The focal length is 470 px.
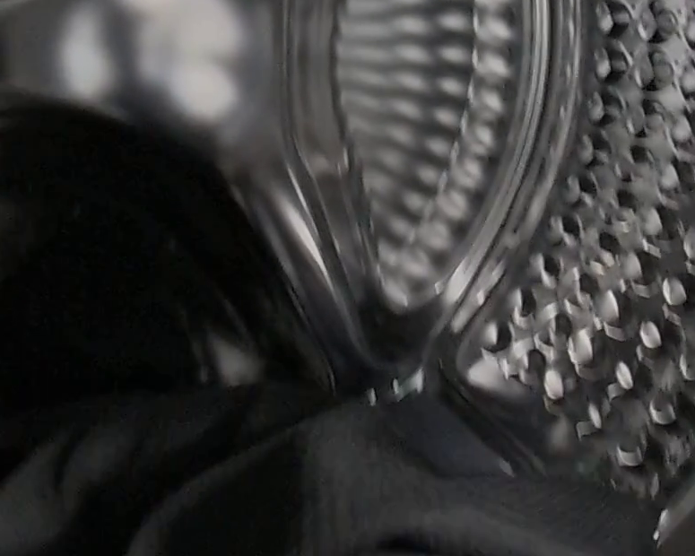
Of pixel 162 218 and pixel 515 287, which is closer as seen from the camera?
pixel 162 218

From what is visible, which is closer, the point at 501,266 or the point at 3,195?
the point at 3,195

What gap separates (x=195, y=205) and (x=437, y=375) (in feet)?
0.711

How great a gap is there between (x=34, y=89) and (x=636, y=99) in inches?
12.23

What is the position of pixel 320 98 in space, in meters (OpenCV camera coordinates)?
(-0.010, -0.079, 0.200)

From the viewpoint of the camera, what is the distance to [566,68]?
0.287 m

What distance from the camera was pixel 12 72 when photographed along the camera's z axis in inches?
5.28

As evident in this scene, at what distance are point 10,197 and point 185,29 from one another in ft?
0.319

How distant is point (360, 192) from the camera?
240 millimetres

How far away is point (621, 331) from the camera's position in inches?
10.08

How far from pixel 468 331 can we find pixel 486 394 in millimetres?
46

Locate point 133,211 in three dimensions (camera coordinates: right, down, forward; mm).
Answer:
(-89, -30, 183)

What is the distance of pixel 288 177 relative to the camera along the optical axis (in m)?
0.209

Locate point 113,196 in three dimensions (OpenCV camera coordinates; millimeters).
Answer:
(-94, -35, 175)

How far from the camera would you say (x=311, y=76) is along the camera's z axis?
0.194m

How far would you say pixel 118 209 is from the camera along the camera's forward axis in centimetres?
17.9

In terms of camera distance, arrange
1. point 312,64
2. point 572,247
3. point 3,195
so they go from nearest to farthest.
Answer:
point 3,195 < point 312,64 < point 572,247

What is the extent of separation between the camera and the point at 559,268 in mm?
300

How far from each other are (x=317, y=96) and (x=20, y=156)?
125 millimetres

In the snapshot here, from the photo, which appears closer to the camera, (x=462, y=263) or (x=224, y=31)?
(x=224, y=31)

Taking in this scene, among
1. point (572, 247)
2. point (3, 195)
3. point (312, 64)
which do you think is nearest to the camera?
point (3, 195)

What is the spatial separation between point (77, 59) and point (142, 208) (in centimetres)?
6.6

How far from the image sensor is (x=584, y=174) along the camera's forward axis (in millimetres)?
296
